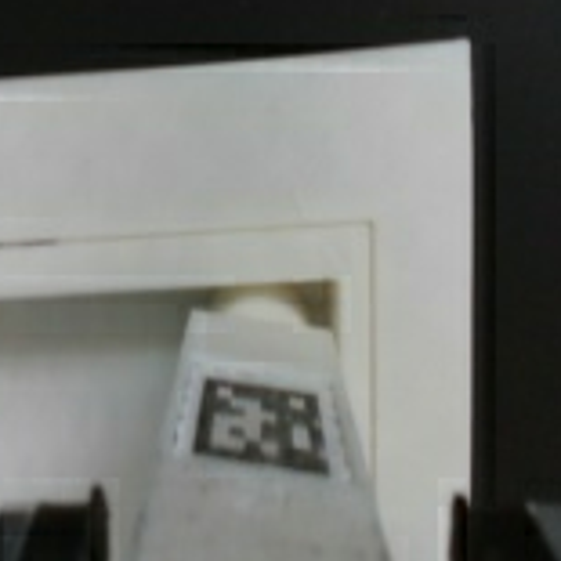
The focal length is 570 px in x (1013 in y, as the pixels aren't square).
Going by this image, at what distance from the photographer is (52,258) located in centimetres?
12.0

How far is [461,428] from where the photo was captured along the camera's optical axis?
4.96 inches

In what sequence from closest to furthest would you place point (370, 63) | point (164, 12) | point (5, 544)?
point (5, 544) < point (370, 63) < point (164, 12)

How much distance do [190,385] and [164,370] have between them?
64 mm

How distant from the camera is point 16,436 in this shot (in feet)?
0.498

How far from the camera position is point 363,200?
0.121 m

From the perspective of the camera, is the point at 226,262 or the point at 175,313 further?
the point at 175,313

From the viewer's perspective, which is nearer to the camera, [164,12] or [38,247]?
[38,247]

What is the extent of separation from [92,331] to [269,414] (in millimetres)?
81

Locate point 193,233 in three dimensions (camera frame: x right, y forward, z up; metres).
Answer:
(-0.019, 0.121, 0.006)

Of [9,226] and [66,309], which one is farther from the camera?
[66,309]

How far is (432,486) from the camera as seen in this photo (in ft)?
0.417

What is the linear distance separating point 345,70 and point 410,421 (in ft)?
0.146

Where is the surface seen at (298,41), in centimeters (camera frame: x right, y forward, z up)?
(0.5, 14.4, 3.4)

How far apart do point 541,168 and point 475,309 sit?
2.5cm

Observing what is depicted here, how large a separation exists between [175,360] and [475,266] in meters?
0.079

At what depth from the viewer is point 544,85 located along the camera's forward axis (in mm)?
147

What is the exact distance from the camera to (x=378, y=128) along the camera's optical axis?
0.392 feet

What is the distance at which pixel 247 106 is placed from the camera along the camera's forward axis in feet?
0.387

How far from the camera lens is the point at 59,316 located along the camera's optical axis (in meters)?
0.149

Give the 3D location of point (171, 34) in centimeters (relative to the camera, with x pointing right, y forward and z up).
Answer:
(-2.8, 14.4, 3.5)

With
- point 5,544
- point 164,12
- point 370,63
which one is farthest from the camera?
point 164,12
